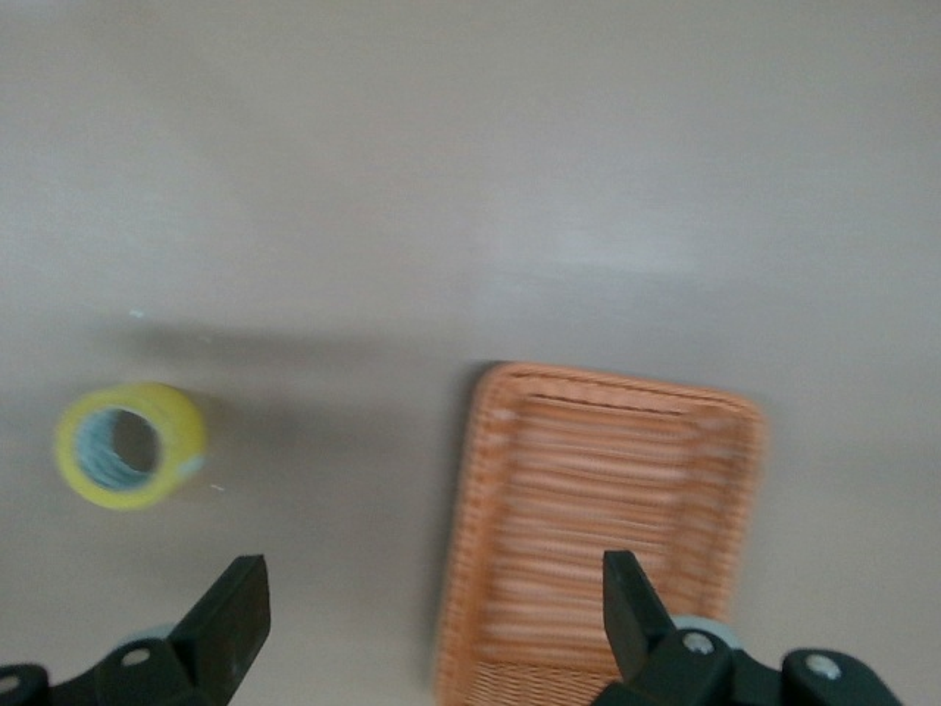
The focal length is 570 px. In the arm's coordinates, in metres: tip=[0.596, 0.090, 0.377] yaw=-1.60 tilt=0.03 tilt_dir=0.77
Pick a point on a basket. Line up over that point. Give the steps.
Basket: at (603, 514)
Spot straight below the gripper: (466, 380)
Offset right in the image ≈ 0.129 m
Offset up in the image ≈ -0.130 m
Image right, in the arm's axes = (cos(yaw), sin(yaw)) = (cos(-1.60), sin(-1.60)) = (-0.029, -1.000)
Image up, in the arm's axes = (-sin(yaw), cos(yaw)) = (1.000, -0.029)
Move = offset right × image right + offset up × image up = 0.129 × (-0.029, -1.000) + (-0.130) × (1.000, -0.029) = (-0.134, -0.125) m
Goal = tip + move = (0.596, 0.090) + (-0.134, -0.125) = (0.462, -0.035) m
Length of the move = √((-0.134)² + (-0.125)²) = 0.183 m
Already lined up (within 0.02 m)? 0.183 ≥ 0.02, so no
